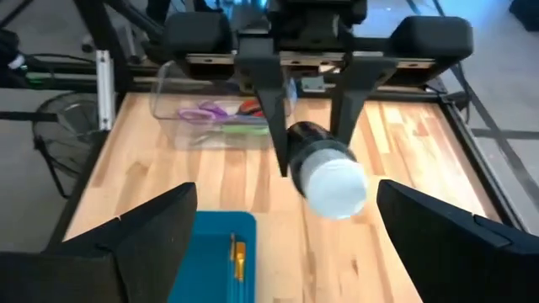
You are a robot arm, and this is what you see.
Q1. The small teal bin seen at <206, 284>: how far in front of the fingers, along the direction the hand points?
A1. Approx. 20.1 cm

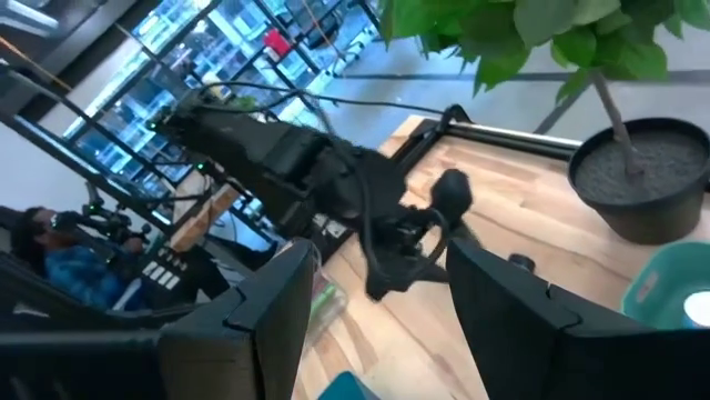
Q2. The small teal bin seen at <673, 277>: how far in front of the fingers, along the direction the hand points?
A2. Approx. 19.8 cm

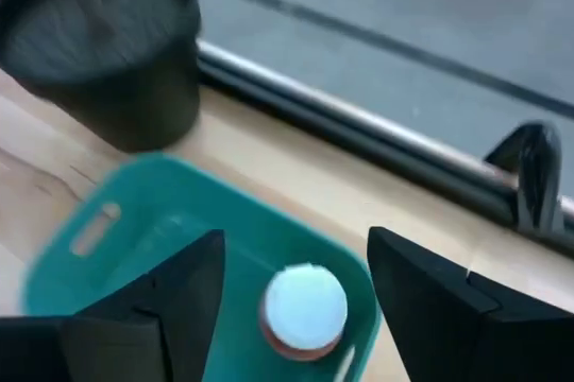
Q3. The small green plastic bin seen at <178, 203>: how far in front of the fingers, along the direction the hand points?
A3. Approx. 11.0 cm

